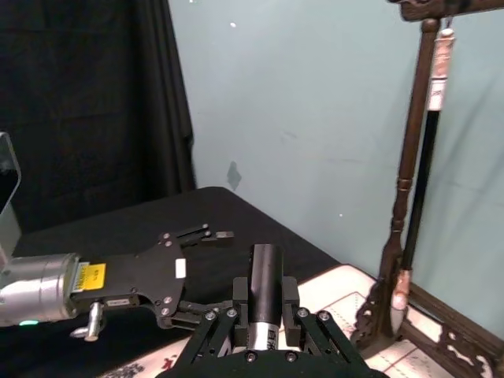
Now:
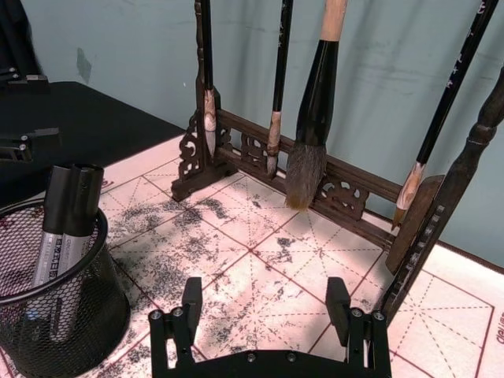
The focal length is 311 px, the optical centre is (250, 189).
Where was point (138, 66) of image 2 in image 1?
[290, 188]
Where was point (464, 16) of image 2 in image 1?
out of view
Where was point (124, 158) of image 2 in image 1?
hidden
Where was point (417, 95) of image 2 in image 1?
out of view
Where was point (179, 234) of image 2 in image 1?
out of view
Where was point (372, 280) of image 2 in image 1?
out of view
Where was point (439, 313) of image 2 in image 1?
out of view
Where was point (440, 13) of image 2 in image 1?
out of view
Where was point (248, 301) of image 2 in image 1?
out of view
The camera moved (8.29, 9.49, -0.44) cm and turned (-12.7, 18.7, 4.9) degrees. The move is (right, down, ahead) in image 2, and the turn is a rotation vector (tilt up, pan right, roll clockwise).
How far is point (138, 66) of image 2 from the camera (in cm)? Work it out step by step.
In image 1: (290, 188)
Lens distortion: small
Without the rotation = (290, 188) rotated by (12.7, -18.7, -4.9) degrees = (184, 118)
Parallax in y = 118 - 66 = 52 px
Pixels from centre = 118 - 189 = -71 px
Depth = (focal length * move down - pixels from centre * move ahead) / parallax = (311 * 9.49 - (-71) * (-0.44)) / 52 = (2951.39 - 31.24) / 52 = 2920.15 / 52 = 56.2 cm
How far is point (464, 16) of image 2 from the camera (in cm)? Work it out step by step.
In image 1: out of view, so can't triangulate
Depth ≈ 24.9 cm
